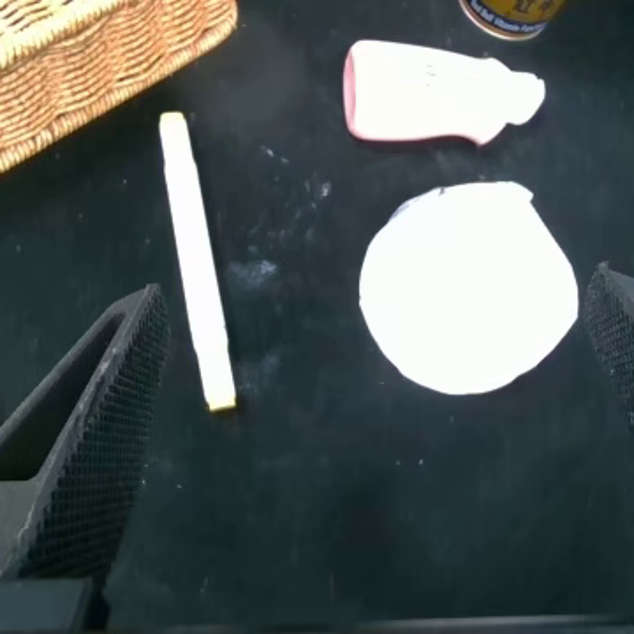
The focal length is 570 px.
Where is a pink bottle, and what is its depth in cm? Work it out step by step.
Location: (434, 92)
Edges: (442, 136), (445, 52)
Size in pixels = √((445 − 442)² + (136 − 52)²) = 84 px
Real size ≈ 4.9 cm
Distance = focal length × real size / size in pixels = 570 × 4.9 / 84 = 33.2 cm
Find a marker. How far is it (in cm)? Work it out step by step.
Location: (198, 256)
Edges: (169, 111), (223, 410)
Size in pixels = √((223 − 169)² + (410 − 111)²) = 304 px
Real size ≈ 15.3 cm
Distance = focal length × real size / size in pixels = 570 × 15.3 / 304 = 28.7 cm
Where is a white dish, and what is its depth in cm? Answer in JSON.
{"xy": [471, 289], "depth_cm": 27.2}
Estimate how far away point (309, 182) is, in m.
0.308
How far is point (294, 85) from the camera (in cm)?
32.2
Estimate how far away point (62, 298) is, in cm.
26.5
